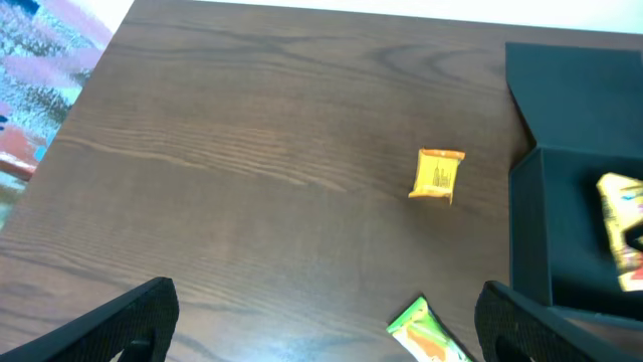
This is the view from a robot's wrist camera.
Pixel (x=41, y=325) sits 43.7 centimetres from the camera.
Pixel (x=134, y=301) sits 7.6 centimetres from the camera.
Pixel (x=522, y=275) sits 38.4 centimetres from the camera.
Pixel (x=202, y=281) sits 44.0 centimetres from the camera.
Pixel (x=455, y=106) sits 50.5 centimetres from the camera.
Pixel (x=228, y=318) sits 41.8 centimetres from the camera.
